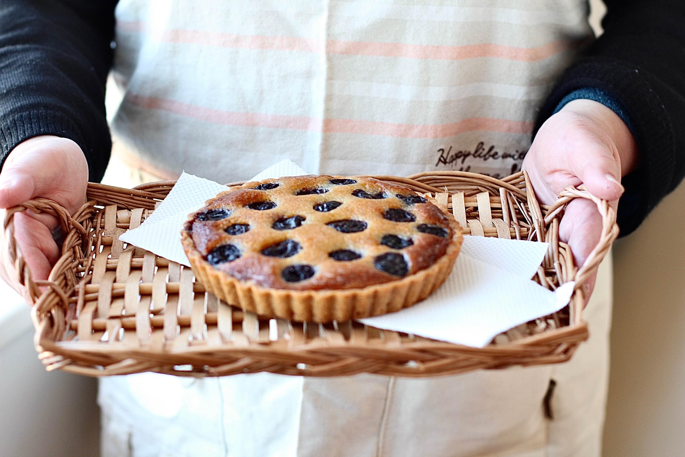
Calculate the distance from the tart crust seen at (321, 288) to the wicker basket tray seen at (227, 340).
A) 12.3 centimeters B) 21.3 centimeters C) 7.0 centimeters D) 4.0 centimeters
C) 7.0 centimeters
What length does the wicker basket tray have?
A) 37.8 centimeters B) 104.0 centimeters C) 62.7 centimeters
A) 37.8 centimeters
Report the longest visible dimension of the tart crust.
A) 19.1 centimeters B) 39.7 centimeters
A) 19.1 centimeters
